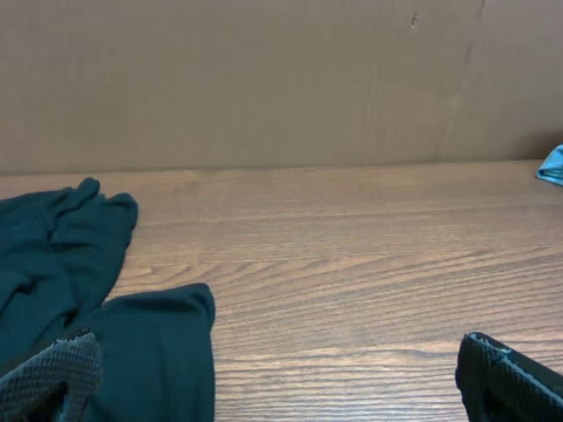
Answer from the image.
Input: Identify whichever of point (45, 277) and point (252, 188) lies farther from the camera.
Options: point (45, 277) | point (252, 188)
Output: point (252, 188)
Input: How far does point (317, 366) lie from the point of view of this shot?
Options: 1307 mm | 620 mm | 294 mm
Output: 294 mm
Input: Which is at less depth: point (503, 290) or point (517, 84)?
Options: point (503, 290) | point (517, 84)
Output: point (503, 290)
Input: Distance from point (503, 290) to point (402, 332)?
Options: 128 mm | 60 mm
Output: 128 mm
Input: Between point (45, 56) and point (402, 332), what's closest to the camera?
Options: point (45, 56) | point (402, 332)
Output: point (402, 332)
